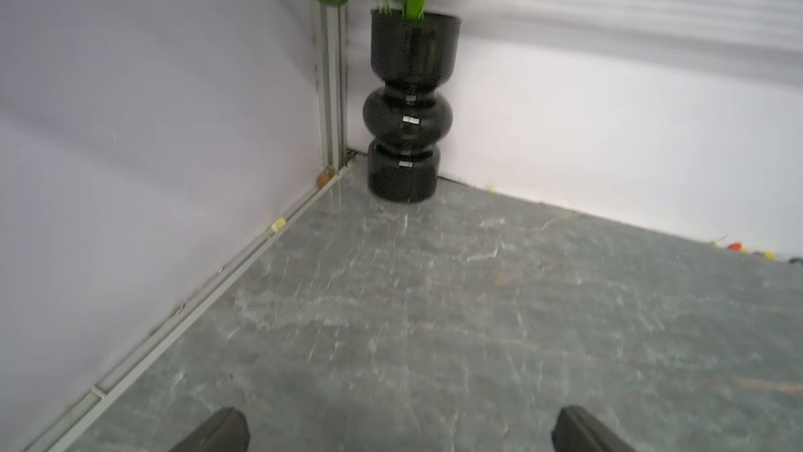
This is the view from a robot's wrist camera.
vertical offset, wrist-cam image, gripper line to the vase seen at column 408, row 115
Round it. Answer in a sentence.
Offset is 4 centimetres up.
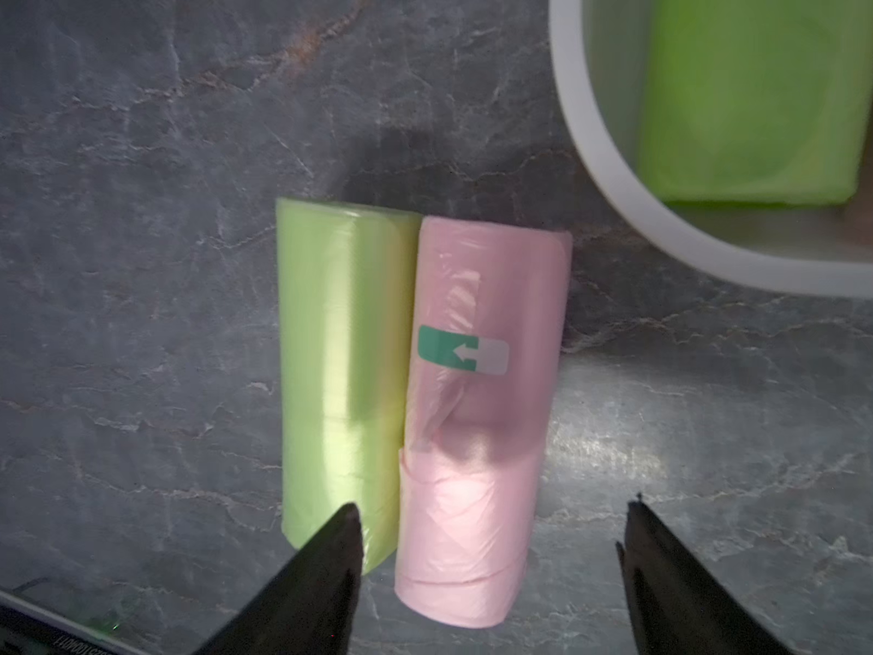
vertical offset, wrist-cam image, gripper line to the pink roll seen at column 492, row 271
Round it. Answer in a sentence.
Offset is 5 centimetres up.
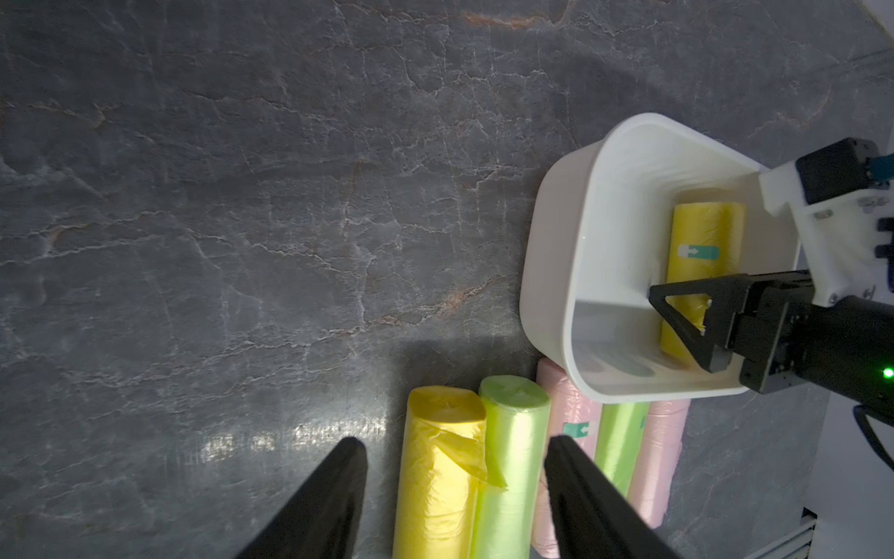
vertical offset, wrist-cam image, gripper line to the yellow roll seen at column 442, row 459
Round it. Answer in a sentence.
Offset is 8 centimetres down.
